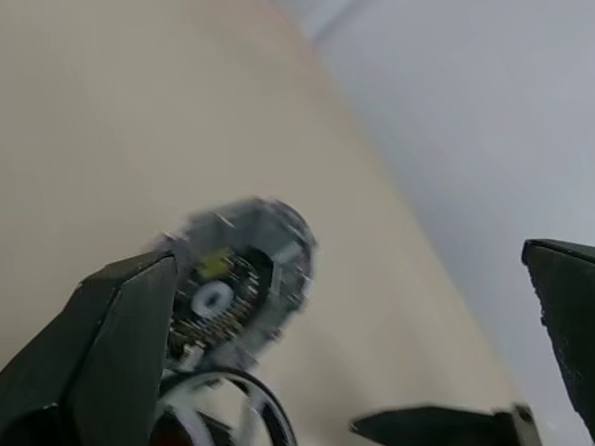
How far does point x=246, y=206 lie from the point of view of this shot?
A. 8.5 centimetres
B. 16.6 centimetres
B
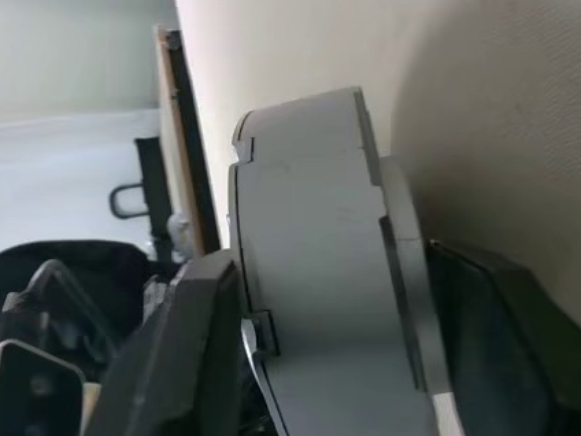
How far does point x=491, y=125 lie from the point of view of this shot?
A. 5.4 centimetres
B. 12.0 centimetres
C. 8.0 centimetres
B
